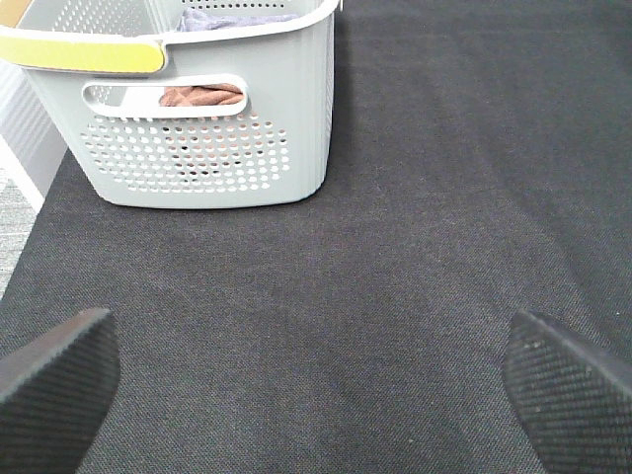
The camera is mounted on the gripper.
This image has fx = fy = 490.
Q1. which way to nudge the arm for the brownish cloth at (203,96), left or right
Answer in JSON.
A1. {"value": "left"}

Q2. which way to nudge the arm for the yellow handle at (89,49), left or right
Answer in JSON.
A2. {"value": "left"}

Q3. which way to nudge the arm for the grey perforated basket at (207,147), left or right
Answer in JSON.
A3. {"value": "left"}

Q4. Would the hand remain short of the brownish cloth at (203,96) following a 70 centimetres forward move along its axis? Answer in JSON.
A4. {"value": false}

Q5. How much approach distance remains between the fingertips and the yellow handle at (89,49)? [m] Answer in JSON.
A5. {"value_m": 0.218}

